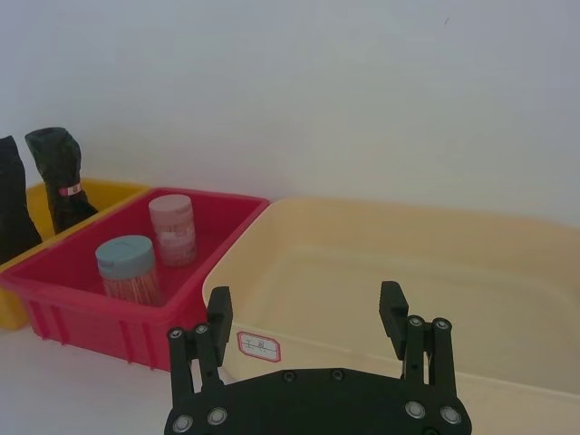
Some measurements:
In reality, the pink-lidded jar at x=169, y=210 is 4 centimeters wide.
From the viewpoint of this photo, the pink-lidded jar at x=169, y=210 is 41 centimeters away.
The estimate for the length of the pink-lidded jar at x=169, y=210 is 9 centimeters.
